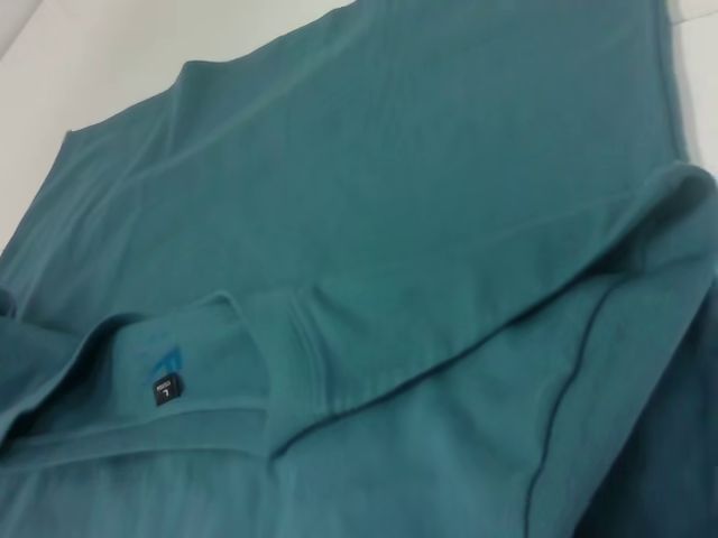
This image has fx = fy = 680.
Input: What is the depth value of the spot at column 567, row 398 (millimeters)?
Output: The z-distance from the camera to the spot at column 567, row 398 is 234 mm.
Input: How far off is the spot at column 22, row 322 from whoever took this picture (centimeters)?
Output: Looking through the camera, the spot at column 22, row 322 is about 46.6 cm away.
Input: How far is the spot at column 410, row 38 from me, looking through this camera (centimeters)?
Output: The spot at column 410, row 38 sits 44.6 cm from the camera.
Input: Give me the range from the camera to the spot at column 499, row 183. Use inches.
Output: From the lens, the spot at column 499, row 183 is about 12.5 in away.
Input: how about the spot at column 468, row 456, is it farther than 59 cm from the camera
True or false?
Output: False.
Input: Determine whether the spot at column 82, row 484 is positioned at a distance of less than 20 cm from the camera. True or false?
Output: False.
